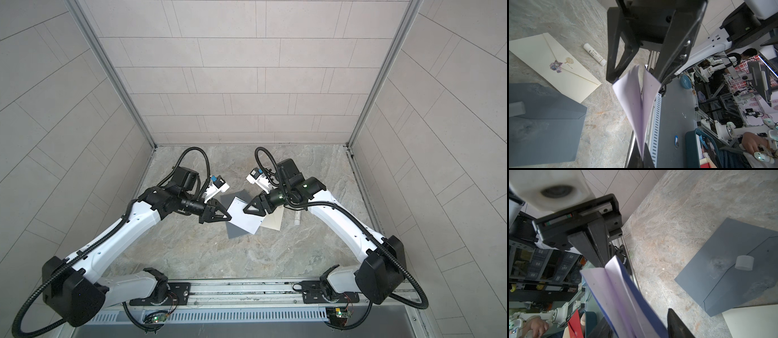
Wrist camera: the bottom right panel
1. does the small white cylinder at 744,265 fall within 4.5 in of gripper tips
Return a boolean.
false
